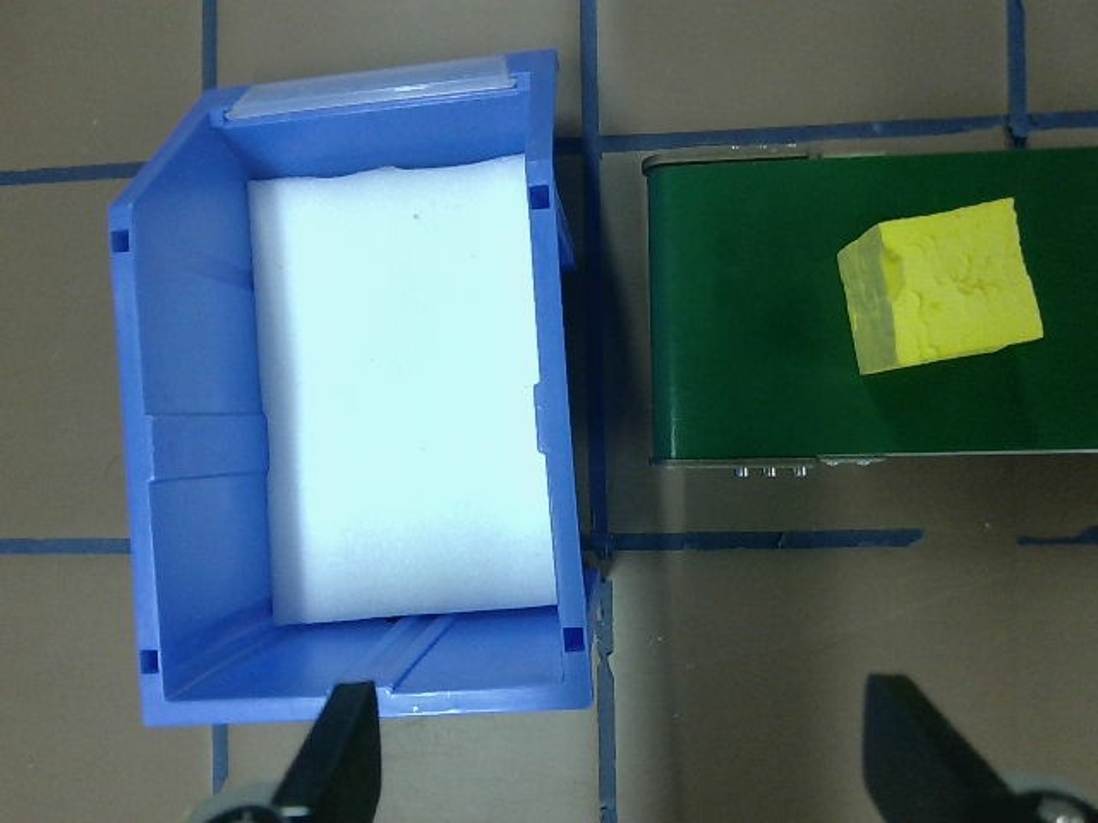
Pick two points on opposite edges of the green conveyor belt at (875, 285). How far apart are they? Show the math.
True size ~ 14.6 cm
Opposite edges: (872, 157), (879, 453)
Apparent size = sqrt((879 - 872)**2 + (453 - 157)**2) = 296 px
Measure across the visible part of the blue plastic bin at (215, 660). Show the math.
True size ~ 20.0 cm
Opposite edges: (124, 408), (564, 379)
Apparent size = sqrt((564 - 124)**2 + (408 - 379)**2) = 441 px
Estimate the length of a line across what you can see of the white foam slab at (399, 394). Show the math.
True size ~ 25.3 cm
Opposite edges: (384, 169), (415, 612)
Apparent size = sqrt((415 - 384)**2 + (612 - 169)**2) = 444 px
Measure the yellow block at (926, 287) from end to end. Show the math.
True size ~ 7.5 cm
Opposite edges: (848, 303), (1025, 269)
Apparent size = sqrt((1025 - 848)**2 + (303 - 269)**2) = 180 px
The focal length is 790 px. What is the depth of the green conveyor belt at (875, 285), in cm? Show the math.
Distance = focal length * true size / apparent size = 790 * 14.6 / 296 = 39.0 cm
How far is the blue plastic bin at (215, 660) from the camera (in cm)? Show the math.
Distance = focal length * true size / apparent size = 790 * 20.0 / 441 = 35.8 cm
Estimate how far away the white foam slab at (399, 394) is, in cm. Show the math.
Distance = focal length * true size / apparent size = 790 * 25.3 / 444 = 45.0 cm
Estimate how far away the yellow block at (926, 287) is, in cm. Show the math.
Distance = focal length * true size / apparent size = 790 * 7.5 / 180 = 32.9 cm
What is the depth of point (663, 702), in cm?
46.9
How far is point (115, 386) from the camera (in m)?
0.507
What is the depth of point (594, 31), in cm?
47.5
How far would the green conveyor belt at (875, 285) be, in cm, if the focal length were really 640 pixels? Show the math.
Distance = focal length * true size / apparent size = 640 * 14.6 / 296 = 31.6 cm
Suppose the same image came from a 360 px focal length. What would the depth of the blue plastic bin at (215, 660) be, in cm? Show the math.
Distance = focal length * true size / apparent size = 360 * 20.0 / 441 = 16.3 cm
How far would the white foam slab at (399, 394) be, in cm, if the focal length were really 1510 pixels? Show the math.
Distance = focal length * true size / apparent size = 1510 * 25.3 / 444 = 86.0 cm
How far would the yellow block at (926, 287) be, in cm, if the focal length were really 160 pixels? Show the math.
Distance = focal length * true size / apparent size = 160 * 7.5 / 180 = 6.7 cm
